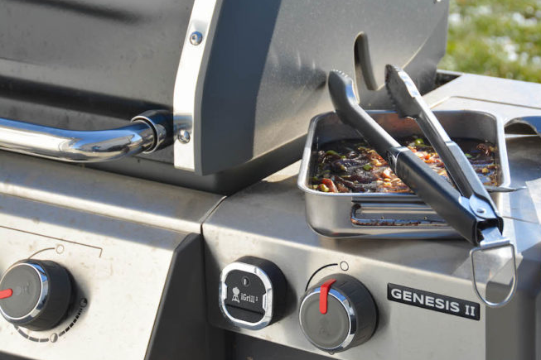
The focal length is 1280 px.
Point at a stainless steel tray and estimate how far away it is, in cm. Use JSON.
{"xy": [388, 204], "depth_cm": 130.9}
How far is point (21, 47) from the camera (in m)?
1.554
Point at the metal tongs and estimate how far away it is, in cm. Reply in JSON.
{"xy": [419, 174], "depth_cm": 128.7}
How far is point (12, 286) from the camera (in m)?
1.432
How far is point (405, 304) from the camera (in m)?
1.312
